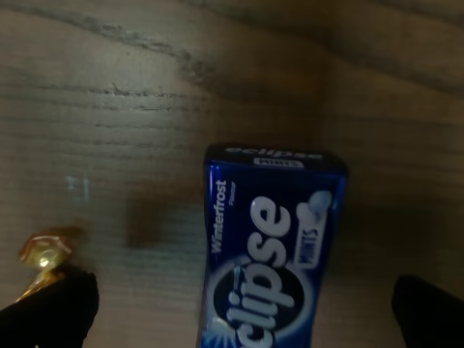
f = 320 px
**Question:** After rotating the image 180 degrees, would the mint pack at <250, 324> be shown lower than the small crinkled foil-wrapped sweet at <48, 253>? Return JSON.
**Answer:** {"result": "no"}

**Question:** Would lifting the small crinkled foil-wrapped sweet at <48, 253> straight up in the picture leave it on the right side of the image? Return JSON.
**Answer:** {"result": "no"}

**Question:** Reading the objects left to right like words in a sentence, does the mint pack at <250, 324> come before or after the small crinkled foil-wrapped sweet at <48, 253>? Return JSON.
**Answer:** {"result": "after"}

